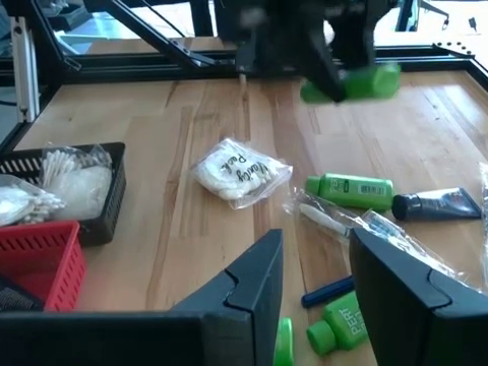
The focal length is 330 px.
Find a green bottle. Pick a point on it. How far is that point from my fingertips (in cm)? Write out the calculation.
Where the fingertips would meet: at (322, 238), depth ≈ 10.9 cm
Green bottle: at (359, 192), depth ≈ 35.7 cm
Ahead = object depth - fingertip depth = 35.7 - 10.9 = 24.8 cm
Right of the fingertips ≈ 6.4 cm
Down from the fingertips ≈ -0.7 cm
Distance = sqrt(ahead^2 + right^2 + down^2) = sqrt(24.8^2 + 6.4^2 + (-0.7)^2) = 25.6 cm
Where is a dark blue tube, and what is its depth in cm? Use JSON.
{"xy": [337, 289], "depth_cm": 29.1}
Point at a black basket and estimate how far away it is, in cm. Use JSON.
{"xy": [17, 163], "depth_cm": 34.7}
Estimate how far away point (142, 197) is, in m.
0.373
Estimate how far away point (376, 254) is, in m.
0.082
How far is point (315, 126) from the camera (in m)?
0.476
